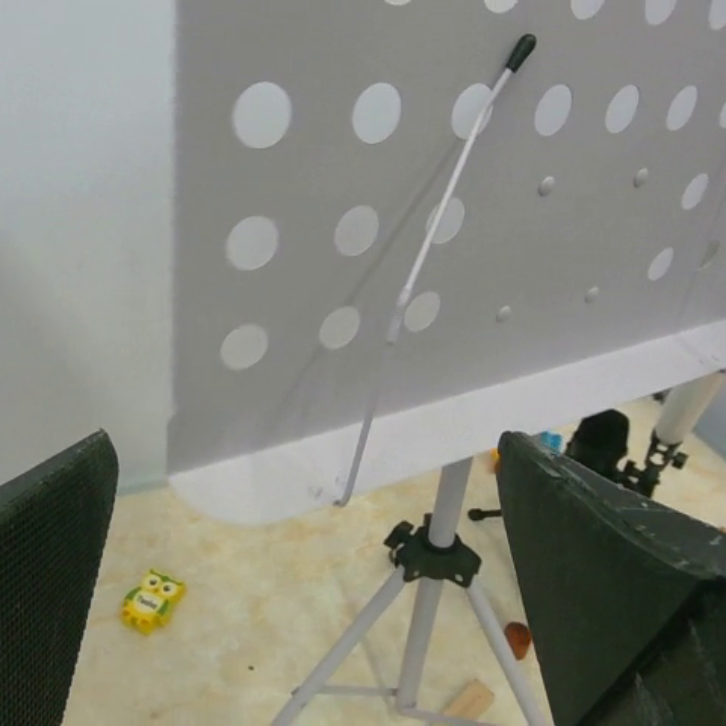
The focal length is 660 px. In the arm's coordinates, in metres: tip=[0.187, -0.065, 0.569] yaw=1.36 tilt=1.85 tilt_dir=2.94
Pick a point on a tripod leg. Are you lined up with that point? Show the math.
Tripod leg: pixel (392, 589)
Spot straight below the gripper: below the picture
Offset right in the picture ≈ 0.073 m
Offset up in the picture ≈ 0.204 m
Picture right, in the arm's axes = (cos(yaw), sin(yaw)) = (cos(1.36), sin(1.36)) = (0.209, 0.978)
Picture up, in the arm's axes = (-sin(yaw), cos(yaw)) = (-0.978, 0.209)
Move = offset right * picture right + offset up * picture up = 0.073 * (0.209, 0.978) + 0.204 * (-0.978, 0.209) = (-0.184, 0.114) m
Goal = tip + move = (0.187, -0.065) + (-0.184, 0.114) = (0.003, 0.049) m
Distance to move = sqrt((-0.184)^2 + 0.114^2) = 0.216 m
Lined up (within 0.02 m)? 0.216 >= 0.02, so no
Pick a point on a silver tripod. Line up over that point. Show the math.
Silver tripod: pixel (440, 536)
Spot straight below the gripper: below the picture
Offset right in the picture ≈ 0.104 m
Offset up in the picture ≈ 0.215 m
Picture right, in the arm's axes = (cos(yaw), sin(yaw)) = (cos(1.36), sin(1.36)) = (0.209, 0.978)
Picture up, in the arm's axes = (-sin(yaw), cos(yaw)) = (-0.978, 0.209)
Move = offset right * picture right + offset up * picture up = 0.104 * (0.209, 0.978) + 0.215 * (-0.978, 0.209) = (-0.189, 0.147) m
Goal = tip + move = (0.187, -0.065) + (-0.189, 0.147) = (-0.002, 0.082) m
Distance to move = sqrt((-0.189)^2 + 0.147^2) = 0.239 m
Already lined up (within 0.02 m)? 0.239 >= 0.02, so no
